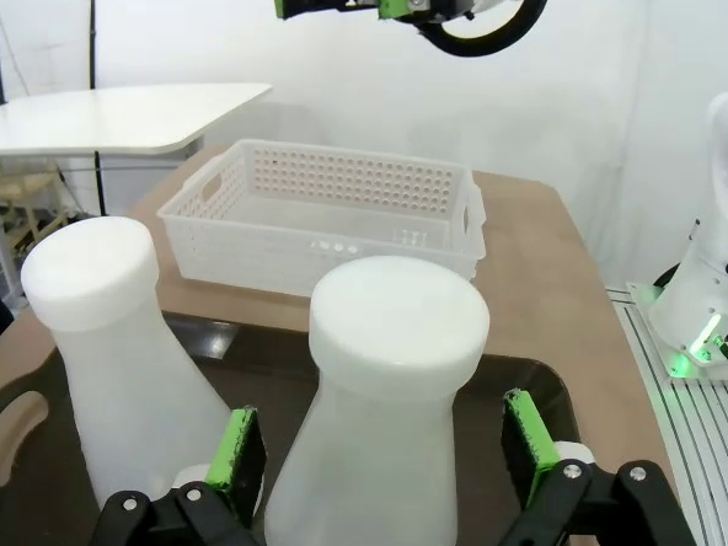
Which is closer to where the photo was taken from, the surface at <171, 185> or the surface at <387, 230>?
The surface at <387, 230>
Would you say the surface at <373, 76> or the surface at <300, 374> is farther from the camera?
The surface at <373, 76>
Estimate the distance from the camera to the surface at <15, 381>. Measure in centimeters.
About 24.1 centimeters
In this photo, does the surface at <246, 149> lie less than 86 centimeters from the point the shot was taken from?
Yep
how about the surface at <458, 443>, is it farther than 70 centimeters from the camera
Nope
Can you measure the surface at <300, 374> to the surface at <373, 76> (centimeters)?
About 119.2 centimeters
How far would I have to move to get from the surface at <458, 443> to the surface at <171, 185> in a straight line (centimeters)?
About 51.9 centimeters
